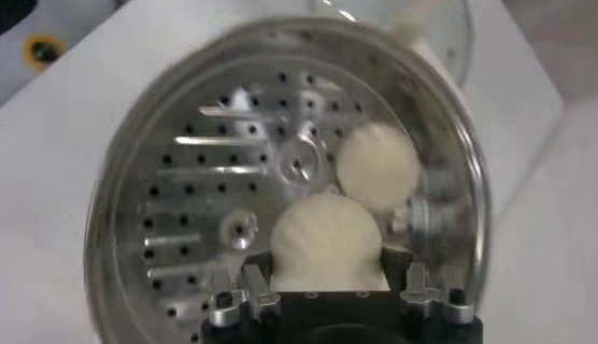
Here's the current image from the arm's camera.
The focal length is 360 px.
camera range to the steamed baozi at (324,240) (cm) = 22.9
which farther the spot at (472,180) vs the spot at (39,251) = spot at (39,251)
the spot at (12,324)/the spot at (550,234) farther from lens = spot at (550,234)
